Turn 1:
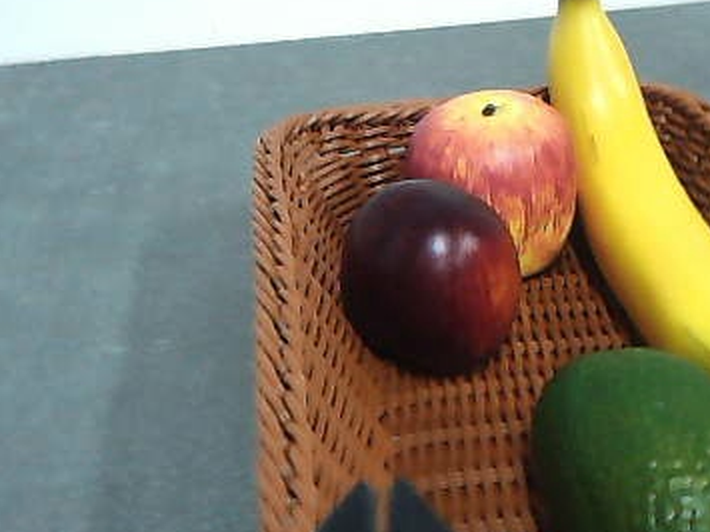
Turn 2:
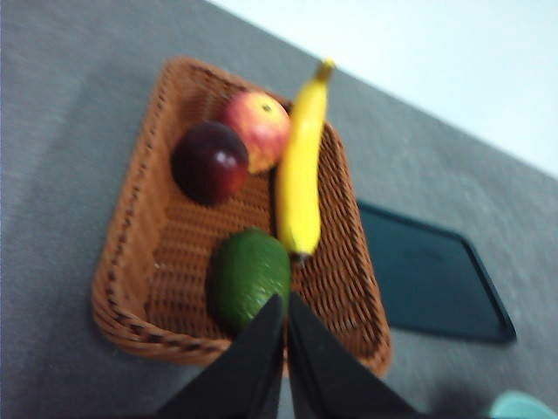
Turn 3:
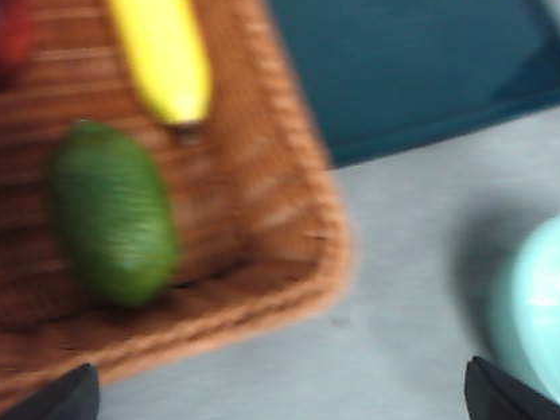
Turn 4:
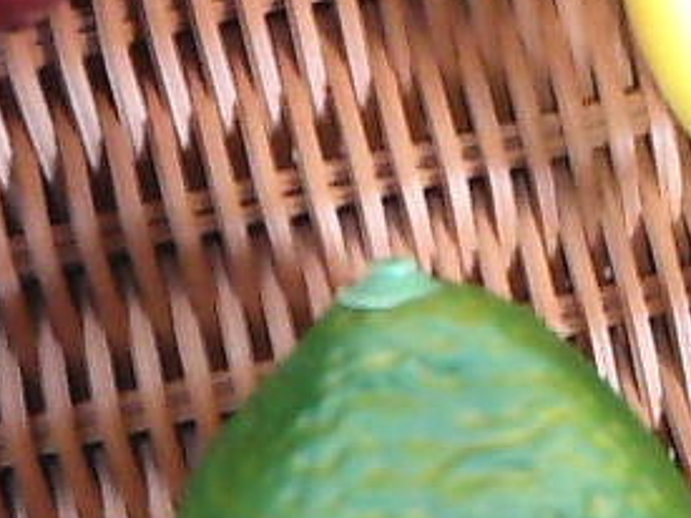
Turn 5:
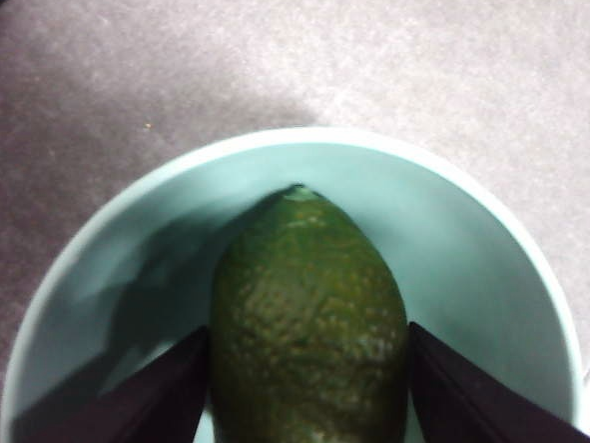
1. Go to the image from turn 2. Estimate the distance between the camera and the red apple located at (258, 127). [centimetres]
34.9 cm.
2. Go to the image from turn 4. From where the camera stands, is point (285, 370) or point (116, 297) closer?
Point (285, 370).
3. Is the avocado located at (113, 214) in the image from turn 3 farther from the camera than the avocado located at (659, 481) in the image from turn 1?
Yes.
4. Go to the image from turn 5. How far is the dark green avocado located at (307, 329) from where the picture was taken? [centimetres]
8.8 cm.
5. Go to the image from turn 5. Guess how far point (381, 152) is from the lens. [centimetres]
10.2 cm.
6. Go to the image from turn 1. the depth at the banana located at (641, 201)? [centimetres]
33.9 cm.
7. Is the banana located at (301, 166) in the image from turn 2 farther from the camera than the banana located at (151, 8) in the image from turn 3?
Yes.
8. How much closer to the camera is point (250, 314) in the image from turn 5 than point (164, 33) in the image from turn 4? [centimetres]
5.3 cm.
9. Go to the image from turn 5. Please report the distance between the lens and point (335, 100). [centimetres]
16.2 cm.
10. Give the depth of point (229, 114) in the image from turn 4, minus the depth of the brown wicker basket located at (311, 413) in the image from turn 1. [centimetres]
-9.0 cm.
